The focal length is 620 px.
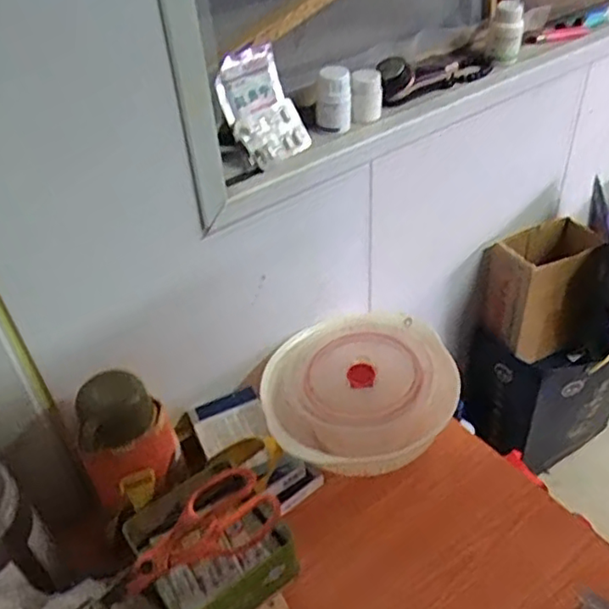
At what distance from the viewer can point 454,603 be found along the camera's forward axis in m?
0.598

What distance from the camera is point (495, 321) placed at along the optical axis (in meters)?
1.026

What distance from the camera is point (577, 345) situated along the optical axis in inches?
40.62

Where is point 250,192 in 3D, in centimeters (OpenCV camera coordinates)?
(-5.3, -11.1, 61.6)

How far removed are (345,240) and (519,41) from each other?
1.158 feet

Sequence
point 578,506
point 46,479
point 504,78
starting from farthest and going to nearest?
point 578,506 > point 504,78 > point 46,479

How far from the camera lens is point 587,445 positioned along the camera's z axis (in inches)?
47.77

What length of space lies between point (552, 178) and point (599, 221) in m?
0.110

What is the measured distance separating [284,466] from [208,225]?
10.56 inches

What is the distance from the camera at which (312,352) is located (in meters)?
0.734

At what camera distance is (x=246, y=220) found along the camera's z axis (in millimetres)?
630

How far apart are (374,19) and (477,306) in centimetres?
47.2

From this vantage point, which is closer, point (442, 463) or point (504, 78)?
point (442, 463)

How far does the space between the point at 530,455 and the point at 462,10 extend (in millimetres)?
716

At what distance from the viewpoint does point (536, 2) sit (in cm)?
82.9

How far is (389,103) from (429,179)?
0.375 ft

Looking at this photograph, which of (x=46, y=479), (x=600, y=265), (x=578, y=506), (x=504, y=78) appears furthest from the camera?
(x=578, y=506)

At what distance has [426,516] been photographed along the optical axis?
2.173ft

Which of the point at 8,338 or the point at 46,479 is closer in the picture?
the point at 8,338

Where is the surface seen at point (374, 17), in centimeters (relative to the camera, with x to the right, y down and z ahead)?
(10.2, -41.8, 90.7)

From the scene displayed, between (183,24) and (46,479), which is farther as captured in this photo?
(46,479)

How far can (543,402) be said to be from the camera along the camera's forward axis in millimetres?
995

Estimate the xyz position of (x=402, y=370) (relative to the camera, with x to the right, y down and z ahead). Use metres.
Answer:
(0.107, 0.072, 0.683)
